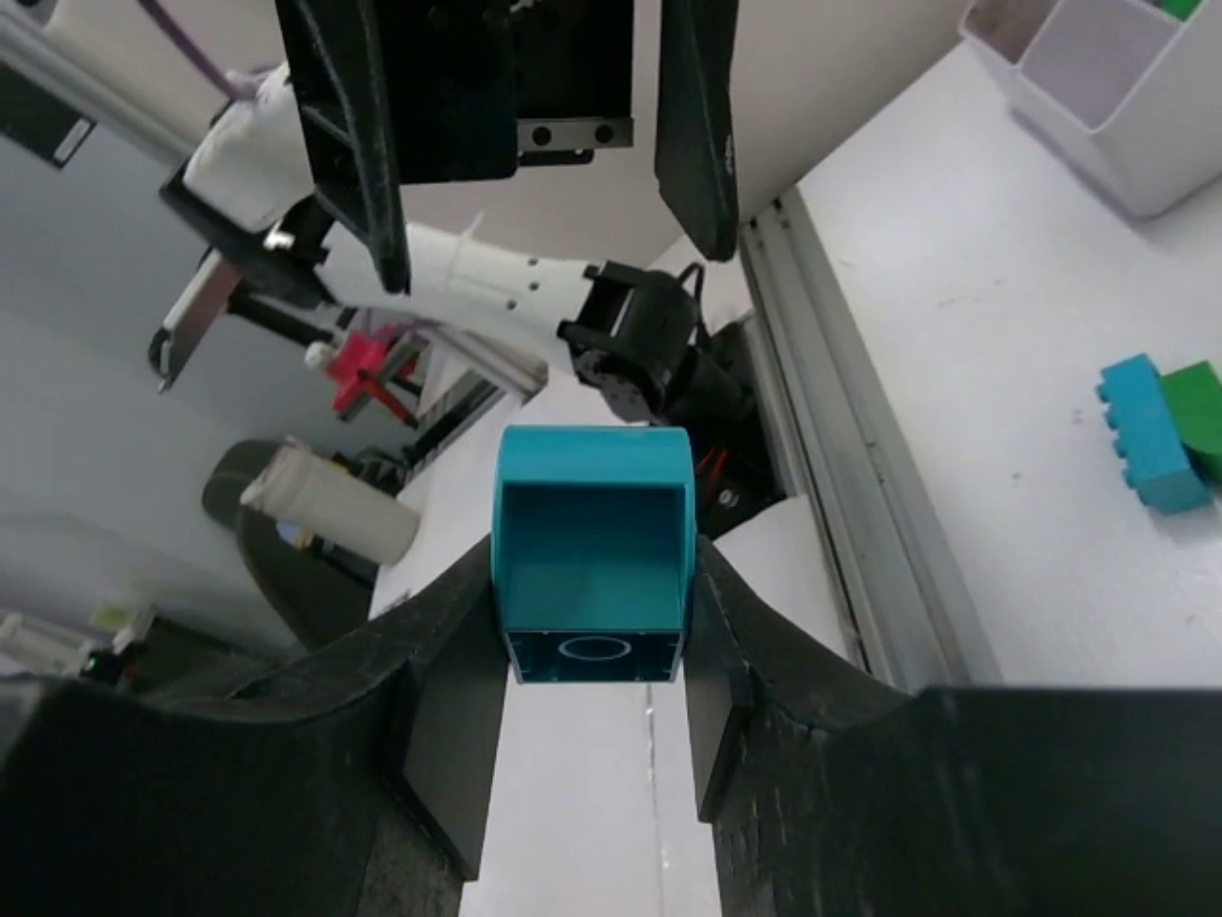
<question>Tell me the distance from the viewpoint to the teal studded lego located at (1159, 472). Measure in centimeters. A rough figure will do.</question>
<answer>30 centimeters</answer>
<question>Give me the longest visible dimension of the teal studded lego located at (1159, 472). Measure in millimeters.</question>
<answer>68 millimeters</answer>
